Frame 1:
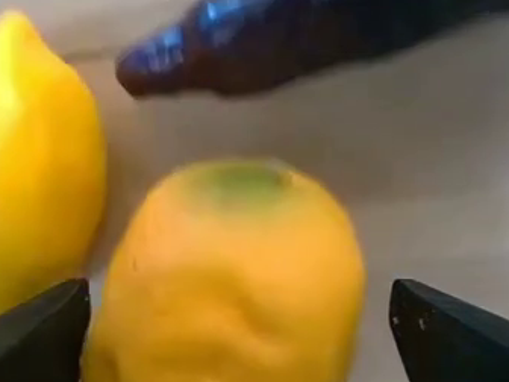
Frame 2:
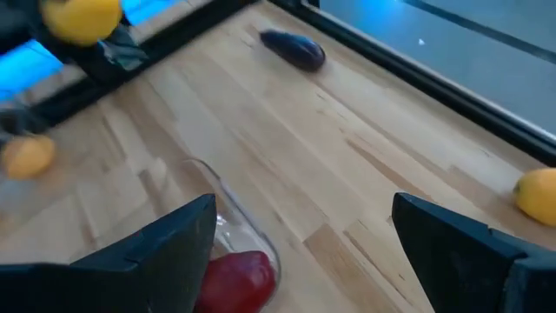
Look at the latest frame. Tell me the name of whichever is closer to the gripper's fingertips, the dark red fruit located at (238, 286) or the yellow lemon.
dark red fruit
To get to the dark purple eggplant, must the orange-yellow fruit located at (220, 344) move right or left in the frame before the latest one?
right
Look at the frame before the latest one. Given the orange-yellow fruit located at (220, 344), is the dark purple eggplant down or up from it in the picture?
up
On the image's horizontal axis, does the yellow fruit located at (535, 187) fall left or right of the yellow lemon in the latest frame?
right
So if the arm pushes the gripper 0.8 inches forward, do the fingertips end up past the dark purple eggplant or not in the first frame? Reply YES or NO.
YES
